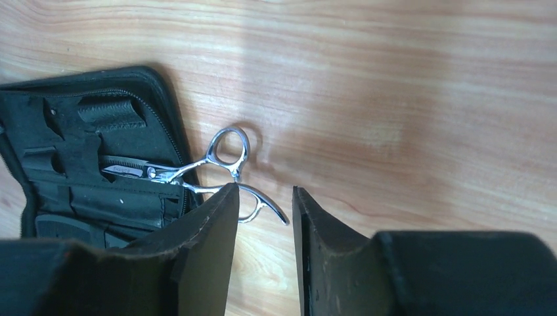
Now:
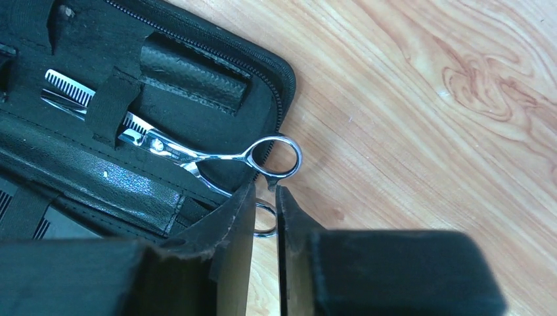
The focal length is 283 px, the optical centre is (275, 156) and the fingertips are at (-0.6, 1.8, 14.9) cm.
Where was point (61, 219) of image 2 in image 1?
[112, 238]
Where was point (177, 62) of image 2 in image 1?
[95, 109]
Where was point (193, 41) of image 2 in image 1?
[93, 90]
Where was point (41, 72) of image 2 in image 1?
[68, 153]
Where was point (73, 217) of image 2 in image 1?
[118, 235]
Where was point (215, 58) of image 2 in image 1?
[109, 93]
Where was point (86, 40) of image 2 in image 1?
[68, 122]
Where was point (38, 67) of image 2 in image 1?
[65, 151]
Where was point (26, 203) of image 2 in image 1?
[95, 234]
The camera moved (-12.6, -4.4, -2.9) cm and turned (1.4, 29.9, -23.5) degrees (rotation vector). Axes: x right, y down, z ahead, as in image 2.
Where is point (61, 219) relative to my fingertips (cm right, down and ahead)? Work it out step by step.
Match in image 1: (112, 238)
Lens distortion: small
Without the rotation = (112, 238) rotated by (-1.4, -29.9, 23.5) degrees = (-260, 137)
Parallax in x = -260 - 61 = -321 px
Pixels from centre = -260 - 275 = -535 px
Depth = (focal length * move right - pixels from centre * move ahead) / parallax = (283 * (-12.6) - (-535) * (-2.9)) / (-321) = (-3565.8 - 1551.5) / (-321) = -5117.3 / (-321) = 15.9 cm
Right of the camera: about -12.2 cm
Down from the camera: about 3.6 cm
From the fingertips = (right, down, depth) - fingertips = (-12.2, 3.6, 15.9) - (-0.6, 1.8, 14.9) = (-11.6, 1.8, 1.0) cm
Between the fingers? no
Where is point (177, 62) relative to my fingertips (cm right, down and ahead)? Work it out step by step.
Match in image 1: (95, 109)
Lens distortion: small
Without the rotation = (95, 109) rotated by (-1.4, -29.9, 23.5) degrees = (-174, -76)
Parallax in x = -174 - 177 = -351 px
Pixels from centre = -174 - 275 = -449 px
Depth = (focal length * move right - pixels from centre * move ahead) / parallax = (283 * (-12.6) - (-449) * (-2.9)) / (-351) = (-3565.8 - 1302.1) / (-351) = -4867.9 / (-351) = 13.9 cm
Right of the camera = (x - centre x) * depth / focal length = (177 - 275) * 13.9 / 283 = -4.8 cm
Down from the camera = (y - centre y) * depth / focal length = (62 - 156) * 13.9 / 283 = -4.6 cm
From the fingertips = (right, down, depth) - fingertips = (-4.8, -4.6, 13.9) - (-0.6, 1.8, 14.9) = (-4.2, -6.4, -1.0) cm
Between the fingers? no
